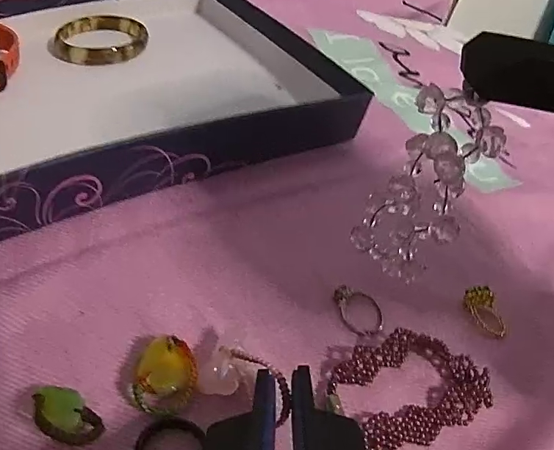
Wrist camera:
How far off is the point at column 290, row 138 from whoever took this picture? Reply in plain English. -> Relative to the camera, the point at column 290, row 138 sits at a depth of 8.4in.
Camera-to-point at column 188, row 26 range? Reply in plain English. -> The point at column 188, row 26 has a depth from the camera of 12.1in.
If you measured from the camera, would the point at column 263, row 134 or the point at column 422, row 129 be closer? Reply in plain English. -> In the comparison between the point at column 263, row 134 and the point at column 422, row 129, the closer to the camera is the point at column 263, row 134.
Work out how far the point at column 33, row 432 is from the camera's viewpoint. Reply in plain English. -> Along the camera's viewing axis, the point at column 33, row 432 is 4.2in out.
